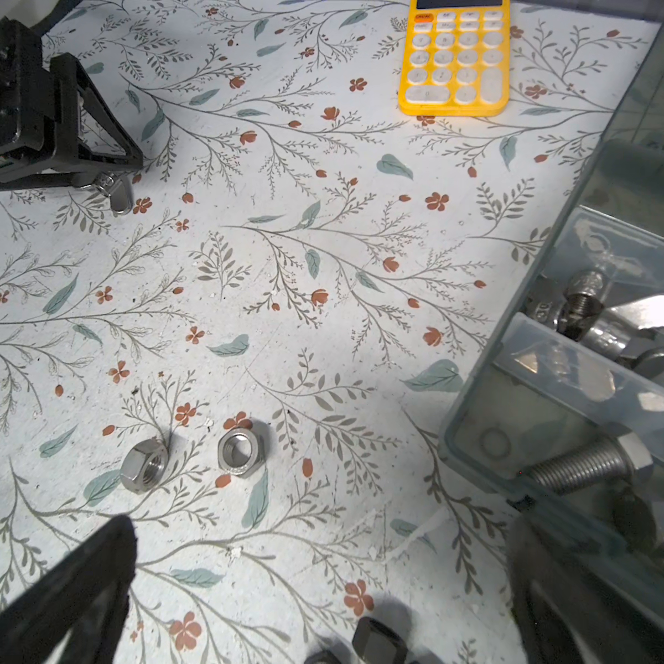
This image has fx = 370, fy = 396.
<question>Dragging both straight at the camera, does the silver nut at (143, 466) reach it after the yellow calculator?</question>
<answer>no</answer>
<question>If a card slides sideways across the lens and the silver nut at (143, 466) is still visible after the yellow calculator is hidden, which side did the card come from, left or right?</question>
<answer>right</answer>
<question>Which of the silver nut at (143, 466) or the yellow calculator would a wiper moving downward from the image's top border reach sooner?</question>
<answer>the yellow calculator</answer>
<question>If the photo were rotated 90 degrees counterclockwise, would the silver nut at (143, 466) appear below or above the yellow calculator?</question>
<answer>below</answer>
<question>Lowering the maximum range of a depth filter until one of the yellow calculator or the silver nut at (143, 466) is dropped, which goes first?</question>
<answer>the yellow calculator</answer>
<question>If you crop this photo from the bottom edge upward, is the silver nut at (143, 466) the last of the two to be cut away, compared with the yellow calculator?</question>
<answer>no</answer>
